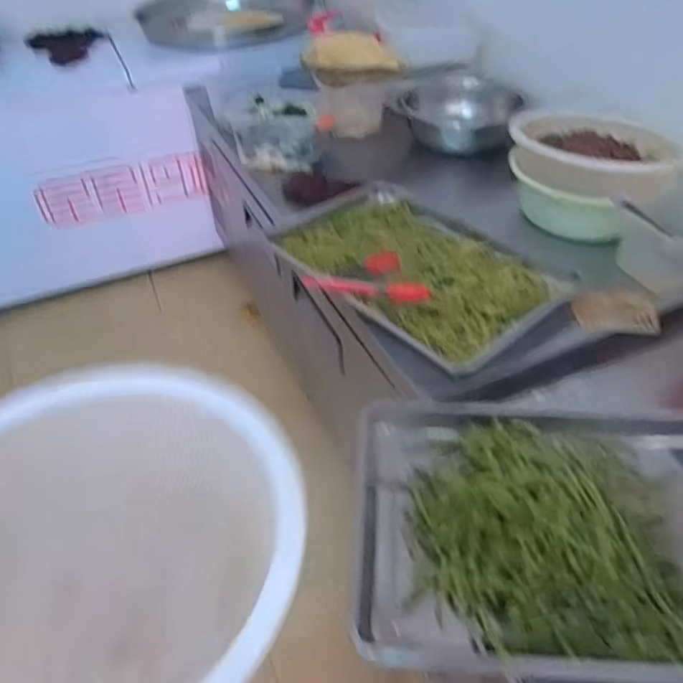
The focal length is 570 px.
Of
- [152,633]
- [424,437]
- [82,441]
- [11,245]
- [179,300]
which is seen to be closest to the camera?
[152,633]

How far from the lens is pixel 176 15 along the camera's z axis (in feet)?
5.647

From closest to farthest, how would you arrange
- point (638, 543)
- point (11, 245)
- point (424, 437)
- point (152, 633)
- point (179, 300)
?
1. point (152, 633)
2. point (638, 543)
3. point (424, 437)
4. point (11, 245)
5. point (179, 300)

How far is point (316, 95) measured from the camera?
1449mm

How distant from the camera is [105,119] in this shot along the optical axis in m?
1.659

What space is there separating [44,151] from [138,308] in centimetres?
60.7

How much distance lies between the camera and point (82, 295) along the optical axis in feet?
6.380

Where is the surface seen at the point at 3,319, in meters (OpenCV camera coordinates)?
(-1.093, -0.071, 1.838)

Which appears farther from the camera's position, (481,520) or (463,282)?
(463,282)

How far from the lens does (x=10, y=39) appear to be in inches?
58.53

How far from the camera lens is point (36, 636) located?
471 millimetres

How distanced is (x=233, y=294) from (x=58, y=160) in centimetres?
70.7

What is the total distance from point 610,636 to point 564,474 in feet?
0.606

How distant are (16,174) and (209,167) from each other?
0.550 meters

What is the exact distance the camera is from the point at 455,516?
28.90 inches

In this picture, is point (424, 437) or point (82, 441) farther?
point (424, 437)

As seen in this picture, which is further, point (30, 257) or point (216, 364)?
point (216, 364)

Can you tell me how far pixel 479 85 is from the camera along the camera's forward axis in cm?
145.3

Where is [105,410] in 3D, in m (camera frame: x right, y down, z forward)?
(-0.255, 0.074, 0.612)

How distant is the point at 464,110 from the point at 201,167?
861mm

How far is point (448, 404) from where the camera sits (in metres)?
0.914

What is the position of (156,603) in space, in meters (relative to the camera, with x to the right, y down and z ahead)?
(-0.159, 0.225, 0.489)

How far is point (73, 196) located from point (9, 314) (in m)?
0.468
